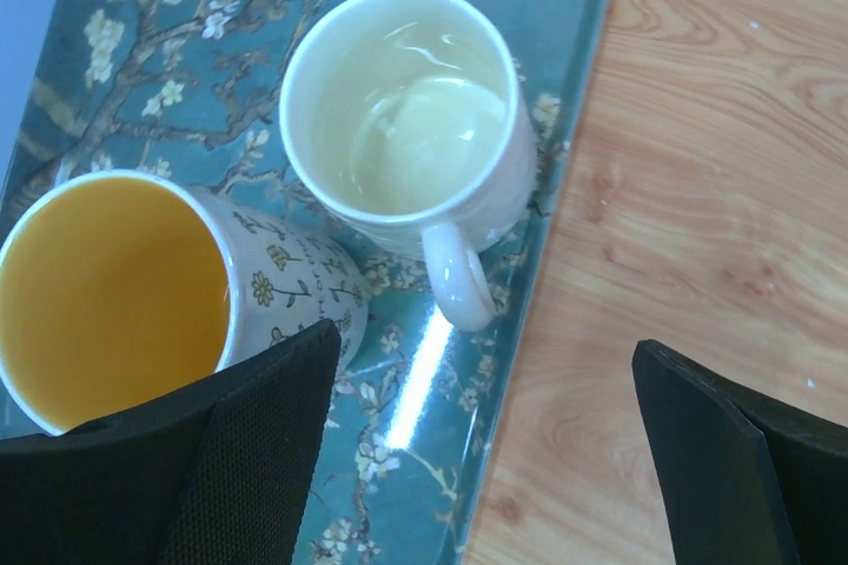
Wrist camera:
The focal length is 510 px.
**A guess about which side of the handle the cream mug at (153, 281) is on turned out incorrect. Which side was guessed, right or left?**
Right

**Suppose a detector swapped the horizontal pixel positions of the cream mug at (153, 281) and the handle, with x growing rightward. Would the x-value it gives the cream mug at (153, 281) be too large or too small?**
Too large

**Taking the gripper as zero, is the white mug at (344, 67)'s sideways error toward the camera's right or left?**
Left

